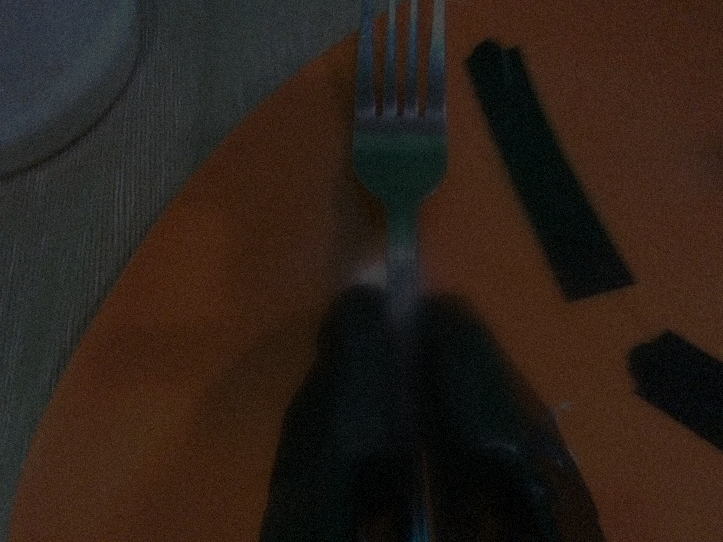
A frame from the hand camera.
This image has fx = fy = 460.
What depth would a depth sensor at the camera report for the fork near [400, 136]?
The fork near [400, 136] sits 11.5 cm from the camera.
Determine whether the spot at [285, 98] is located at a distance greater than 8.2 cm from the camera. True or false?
True
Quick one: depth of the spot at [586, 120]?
The camera is separated from the spot at [586, 120] by 12.5 cm.
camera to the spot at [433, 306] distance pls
From the viewpoint of this photo, the spot at [433, 306] is 8.7 cm away.
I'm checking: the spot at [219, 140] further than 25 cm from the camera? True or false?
False
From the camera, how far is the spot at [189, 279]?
The spot at [189, 279] appears at a camera distance of 11.4 cm.
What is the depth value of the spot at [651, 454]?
The distance between the camera and the spot at [651, 454] comes out to 10.0 cm.
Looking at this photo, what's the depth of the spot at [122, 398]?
The camera is separated from the spot at [122, 398] by 10.5 cm.
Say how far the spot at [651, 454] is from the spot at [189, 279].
Going straight from the spot at [651, 454] to the spot at [189, 279] covers 11.4 cm.
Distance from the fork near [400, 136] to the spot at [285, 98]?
The distance separating the spot at [285, 98] and the fork near [400, 136] is roughly 3.8 cm.
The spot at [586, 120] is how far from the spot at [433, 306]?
In the real scene, the spot at [433, 306] and the spot at [586, 120] are separated by 7.7 cm, point to point.
